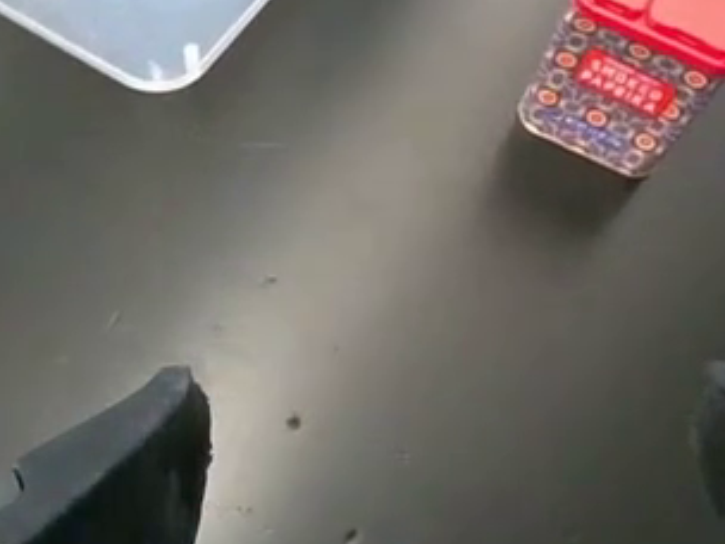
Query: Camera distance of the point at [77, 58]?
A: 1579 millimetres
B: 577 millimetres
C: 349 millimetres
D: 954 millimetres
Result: C
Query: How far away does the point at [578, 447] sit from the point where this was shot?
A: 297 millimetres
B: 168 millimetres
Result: A
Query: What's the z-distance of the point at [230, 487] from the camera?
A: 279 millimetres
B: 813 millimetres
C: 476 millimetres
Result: A
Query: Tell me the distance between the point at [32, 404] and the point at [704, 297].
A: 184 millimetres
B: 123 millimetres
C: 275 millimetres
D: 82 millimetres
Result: C
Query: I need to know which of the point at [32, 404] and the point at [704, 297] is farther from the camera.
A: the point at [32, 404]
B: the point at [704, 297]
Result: B
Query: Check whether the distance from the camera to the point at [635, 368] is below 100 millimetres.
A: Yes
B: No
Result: B
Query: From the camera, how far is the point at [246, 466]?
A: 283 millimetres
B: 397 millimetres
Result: A
